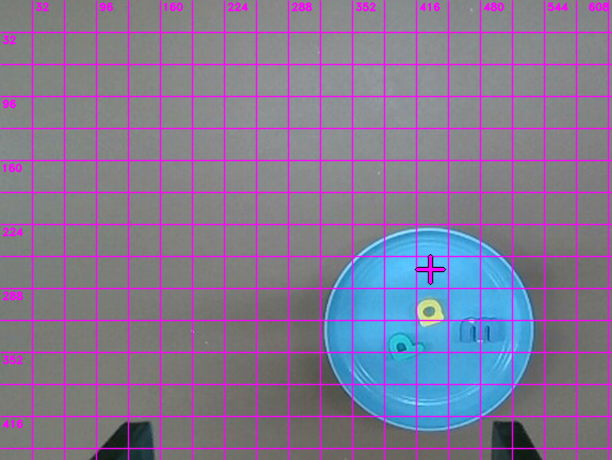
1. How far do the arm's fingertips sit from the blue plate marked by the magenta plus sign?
About 40.0 cm
